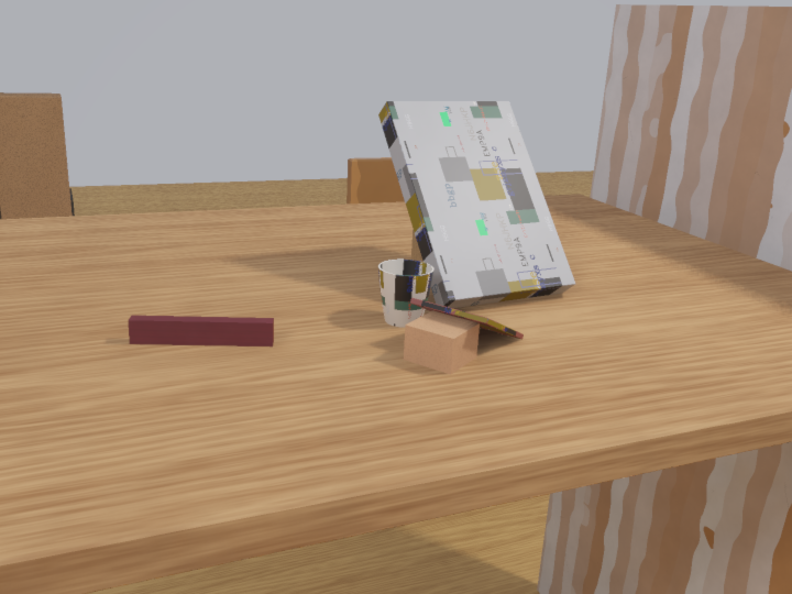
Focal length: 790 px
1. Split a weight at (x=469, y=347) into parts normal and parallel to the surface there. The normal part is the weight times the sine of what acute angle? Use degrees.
0°.
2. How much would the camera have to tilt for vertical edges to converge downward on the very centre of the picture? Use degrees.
70°.
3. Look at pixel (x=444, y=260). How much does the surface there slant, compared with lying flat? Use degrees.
49°.
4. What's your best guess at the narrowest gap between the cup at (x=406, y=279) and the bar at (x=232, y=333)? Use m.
0.10 m.
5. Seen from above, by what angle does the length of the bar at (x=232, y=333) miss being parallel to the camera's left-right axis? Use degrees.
4°.
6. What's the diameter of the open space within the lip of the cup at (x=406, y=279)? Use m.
0.05 m.
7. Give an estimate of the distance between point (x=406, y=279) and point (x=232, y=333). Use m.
0.15 m.
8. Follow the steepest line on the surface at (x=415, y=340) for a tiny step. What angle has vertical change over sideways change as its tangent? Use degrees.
90°.
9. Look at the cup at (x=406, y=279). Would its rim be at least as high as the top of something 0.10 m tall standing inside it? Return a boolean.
False
